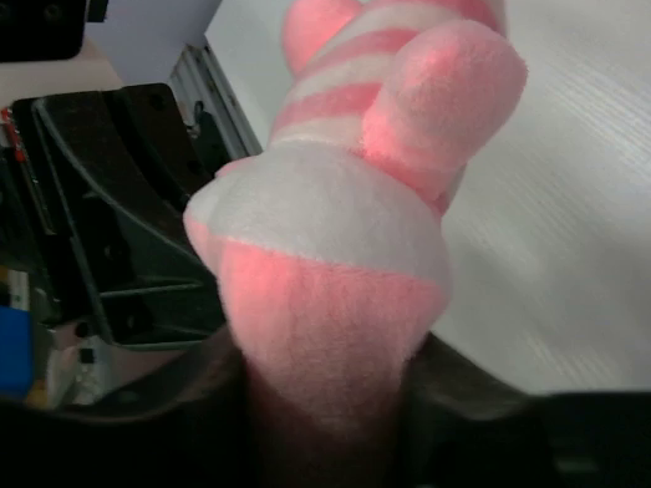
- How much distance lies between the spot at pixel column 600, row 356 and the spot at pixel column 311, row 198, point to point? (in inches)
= 10.3
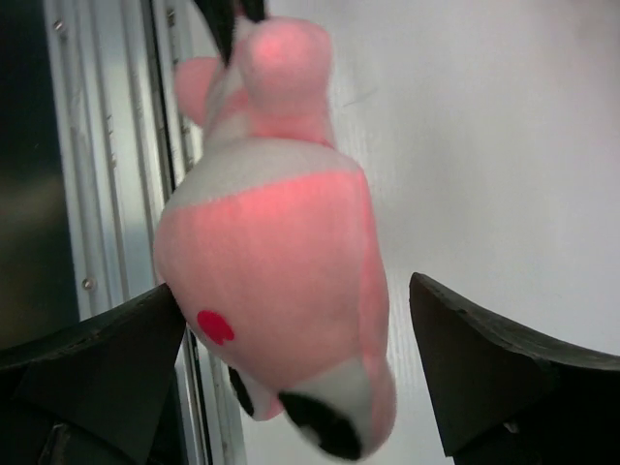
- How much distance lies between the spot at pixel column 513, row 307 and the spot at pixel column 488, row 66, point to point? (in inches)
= 8.4
